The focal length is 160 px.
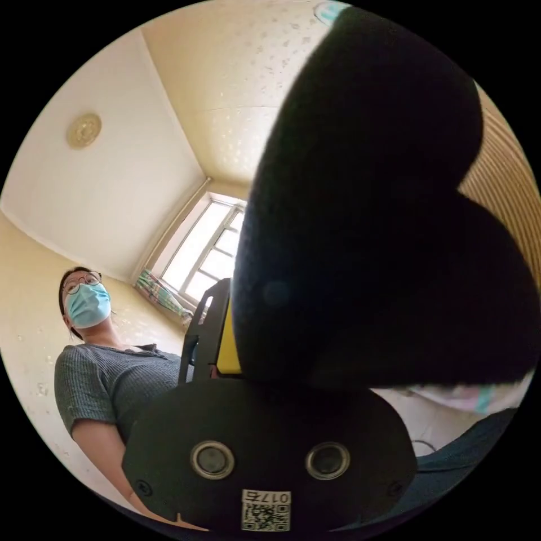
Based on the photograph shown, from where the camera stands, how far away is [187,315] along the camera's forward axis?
67.63 inches
